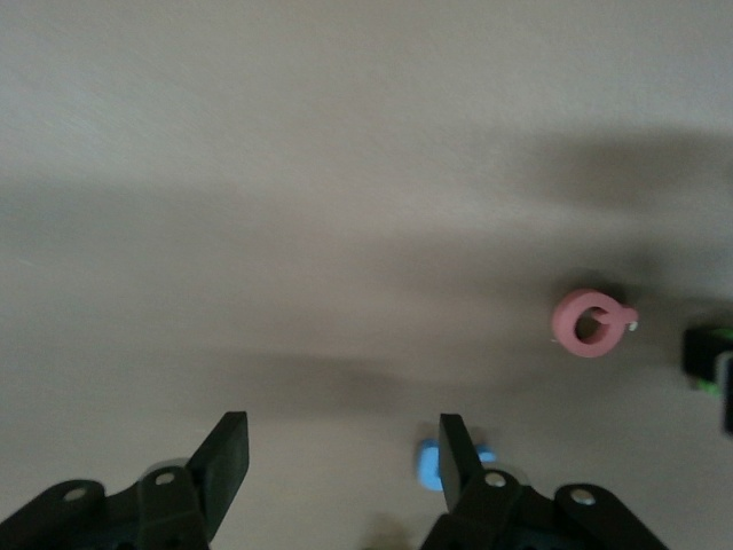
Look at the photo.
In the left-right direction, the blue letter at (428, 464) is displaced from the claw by 39 millimetres right.
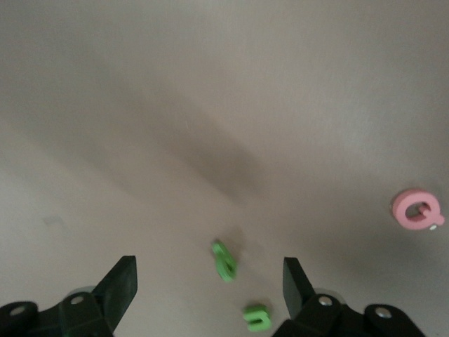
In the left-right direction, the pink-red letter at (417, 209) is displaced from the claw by 167 millimetres right.
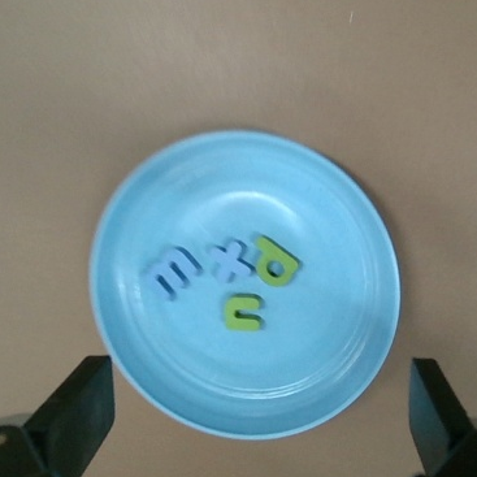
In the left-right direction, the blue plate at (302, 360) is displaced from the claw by 16 millimetres right.
